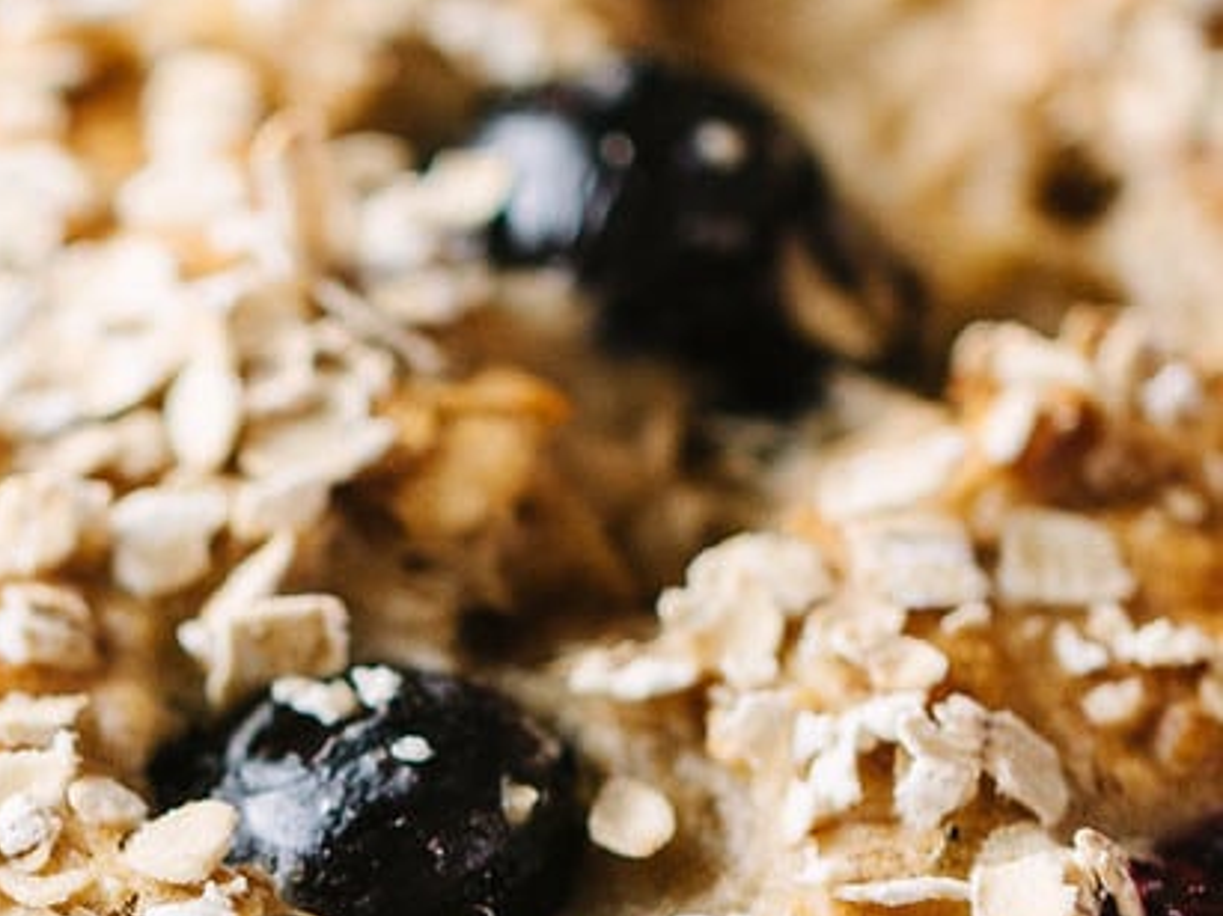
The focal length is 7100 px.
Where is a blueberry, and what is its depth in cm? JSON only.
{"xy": [694, 227], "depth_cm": 22.4}
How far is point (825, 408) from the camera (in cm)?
22.3
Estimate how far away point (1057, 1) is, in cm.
23.3
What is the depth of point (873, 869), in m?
0.21
